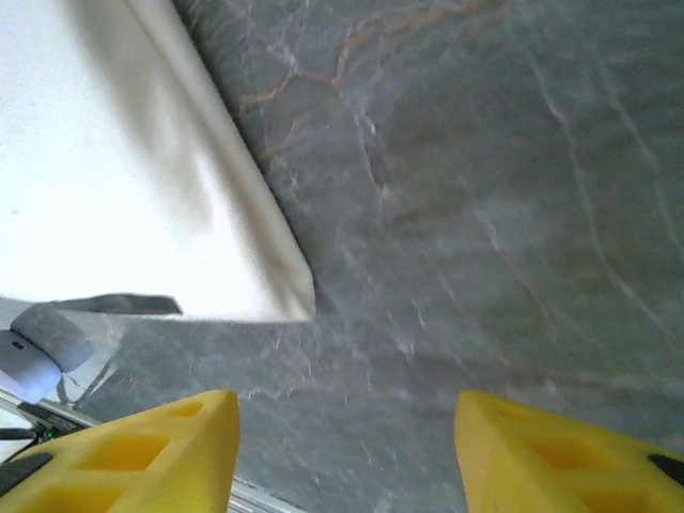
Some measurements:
* **range the spot at pixel (x=135, y=61) to the spot at pixel (x=657, y=414) (inches):** 5
* **shallower of the spot at pixel (x=108, y=451) and the spot at pixel (x=201, y=236):** spot at pixel (x=108, y=451)
* **the spot at pixel (x=538, y=216) z-depth (inches):** 3
* **the spot at pixel (x=135, y=61) distance from lens (inches):** 3
